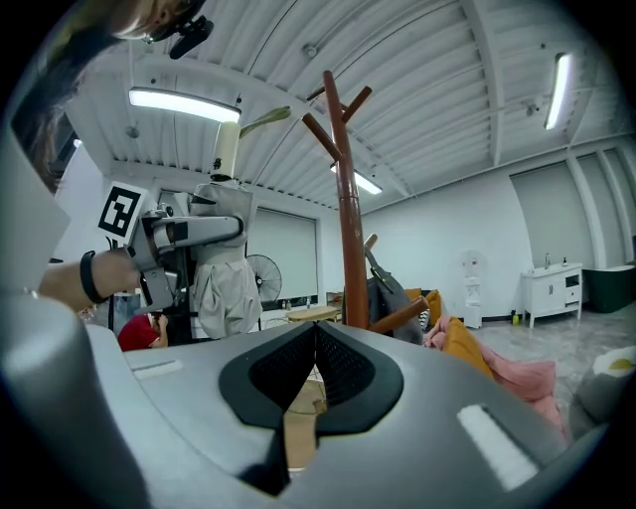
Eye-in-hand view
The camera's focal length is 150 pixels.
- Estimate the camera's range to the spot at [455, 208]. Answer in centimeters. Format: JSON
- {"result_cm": 214.3}
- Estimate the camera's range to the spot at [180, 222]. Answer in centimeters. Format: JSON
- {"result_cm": 13.0}
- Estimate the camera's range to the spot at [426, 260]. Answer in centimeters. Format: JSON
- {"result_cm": 252.5}
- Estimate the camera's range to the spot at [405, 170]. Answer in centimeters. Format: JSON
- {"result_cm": 230.3}
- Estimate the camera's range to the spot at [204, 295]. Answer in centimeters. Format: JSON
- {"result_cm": 15.6}
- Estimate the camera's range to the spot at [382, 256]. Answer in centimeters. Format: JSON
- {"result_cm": 331.1}
